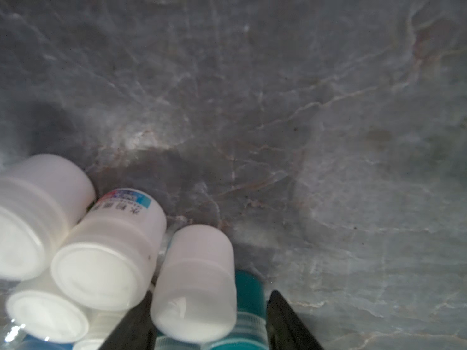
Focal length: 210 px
The z-distance from the camera to the white can @ (103, 263) is three inches.
